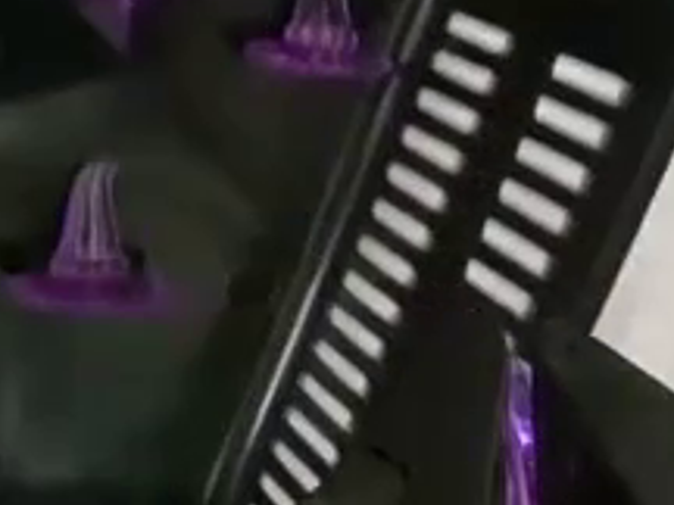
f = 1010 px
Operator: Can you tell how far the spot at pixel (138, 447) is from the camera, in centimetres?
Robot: 18.2
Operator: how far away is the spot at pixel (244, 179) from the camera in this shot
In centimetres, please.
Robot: 16.8
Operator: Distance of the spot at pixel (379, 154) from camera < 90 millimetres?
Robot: No.
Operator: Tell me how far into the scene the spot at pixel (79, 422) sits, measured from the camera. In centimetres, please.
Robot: 17.5
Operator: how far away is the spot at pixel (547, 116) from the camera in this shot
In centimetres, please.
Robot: 15.0
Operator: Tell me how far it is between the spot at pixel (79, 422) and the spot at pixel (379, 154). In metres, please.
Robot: 0.067
